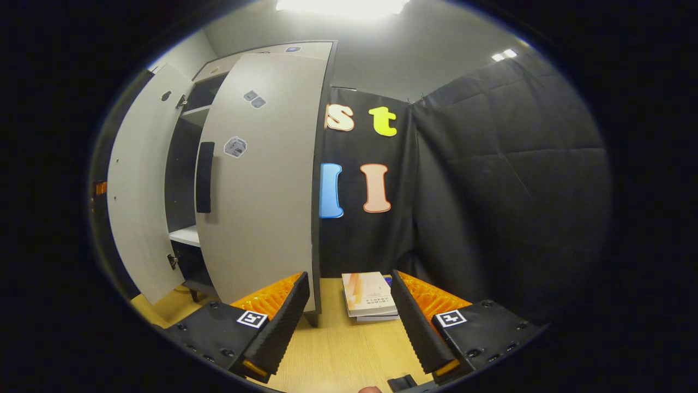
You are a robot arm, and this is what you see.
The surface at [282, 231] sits 368 mm from the camera.
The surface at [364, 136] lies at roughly 1006 mm from the camera.
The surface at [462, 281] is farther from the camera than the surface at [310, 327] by 209 mm.
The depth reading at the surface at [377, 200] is 992 mm.
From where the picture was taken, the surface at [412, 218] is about 1041 mm away.
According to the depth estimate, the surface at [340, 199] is 927 mm from the camera.
